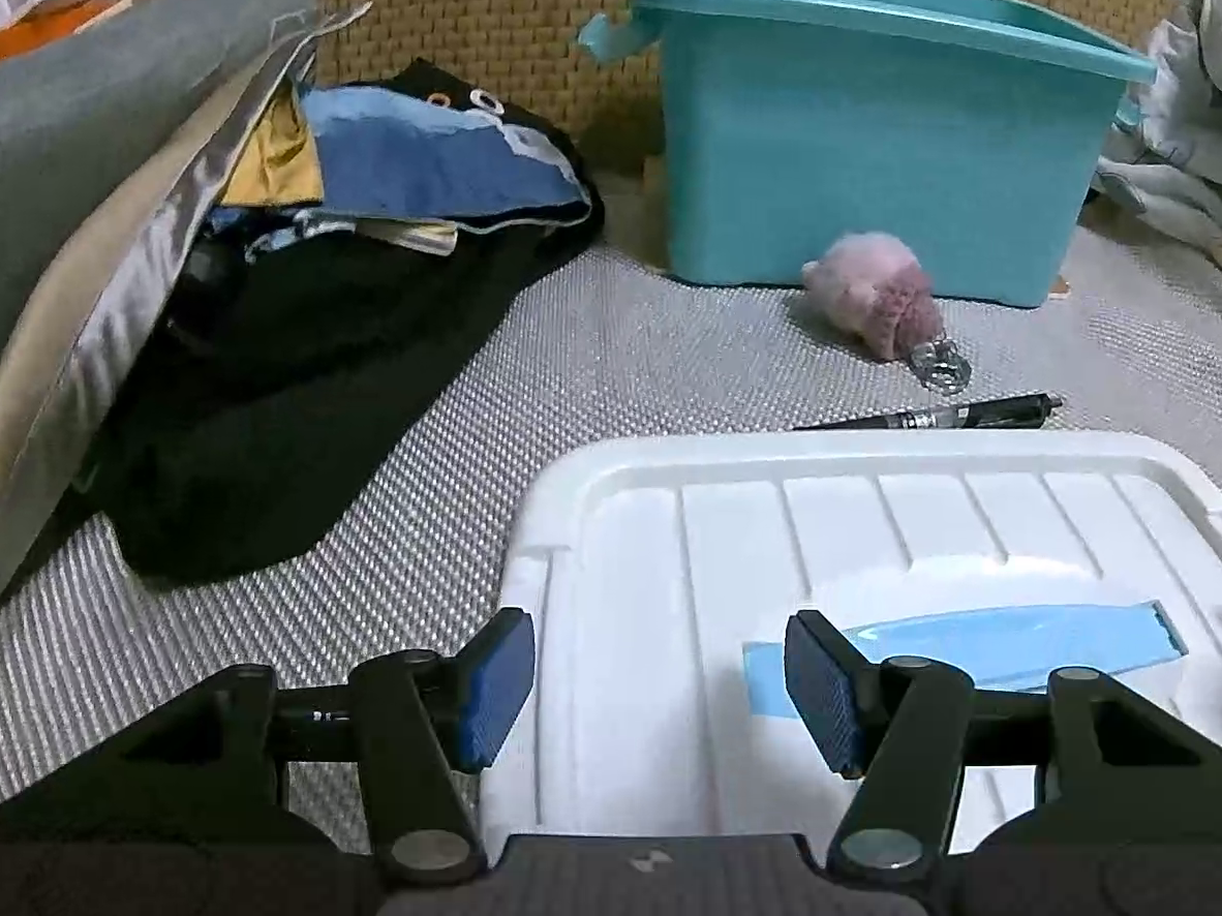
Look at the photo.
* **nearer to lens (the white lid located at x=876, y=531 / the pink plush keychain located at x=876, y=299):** white lid
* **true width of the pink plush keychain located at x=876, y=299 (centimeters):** 6
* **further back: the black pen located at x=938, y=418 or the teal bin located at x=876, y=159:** teal bin
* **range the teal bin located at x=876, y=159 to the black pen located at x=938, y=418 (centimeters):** 13
